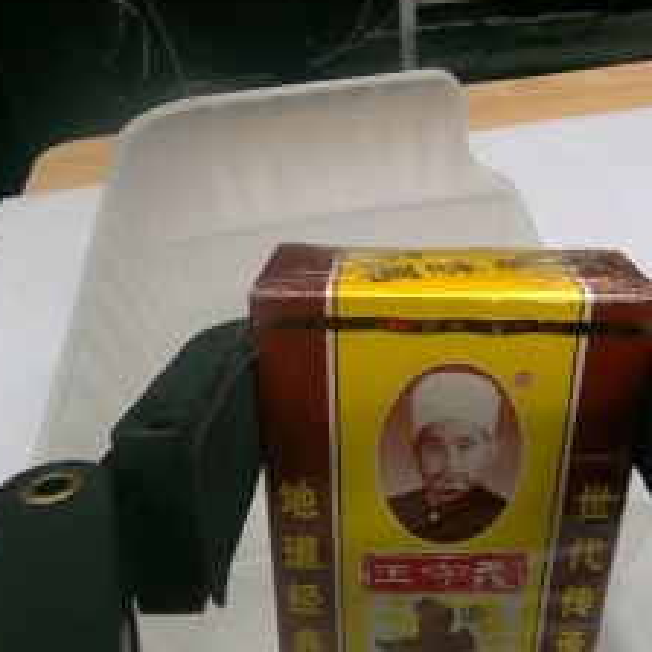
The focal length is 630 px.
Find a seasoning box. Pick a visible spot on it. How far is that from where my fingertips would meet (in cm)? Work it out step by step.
Where the fingertips would meet: at (441, 371), depth ≈ 11.4 cm
Seasoning box: at (458, 359), depth ≈ 8.5 cm
Forward = object depth − fingertip depth = 8.5 − 11.4 = -2.9 cm
Right of the fingertips ≈ 0.0 cm
Down from the fingertips ≈ -0.3 cm
Total distance = √(forward² + right² + down²) = √((-2.9)² + 0.0² + (-0.3)²) = 2.9 cm
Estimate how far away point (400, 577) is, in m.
0.098
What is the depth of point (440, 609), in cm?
10.0
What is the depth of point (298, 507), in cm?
9.3
